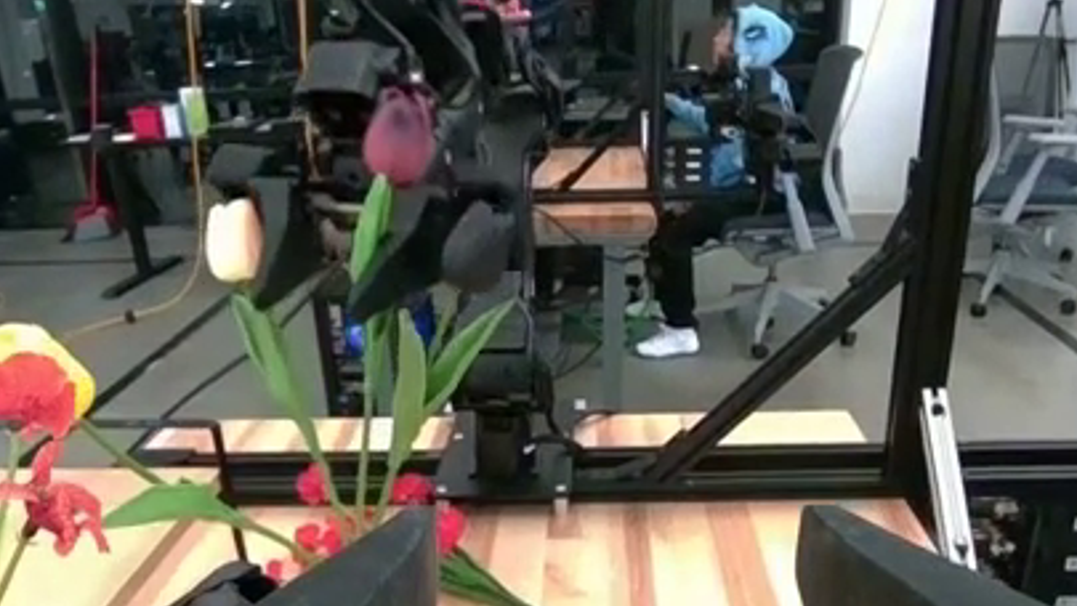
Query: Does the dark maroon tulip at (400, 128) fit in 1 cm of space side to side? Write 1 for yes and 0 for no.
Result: 0
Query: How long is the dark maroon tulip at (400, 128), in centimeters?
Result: 5
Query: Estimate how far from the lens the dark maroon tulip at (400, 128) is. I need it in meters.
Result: 0.44
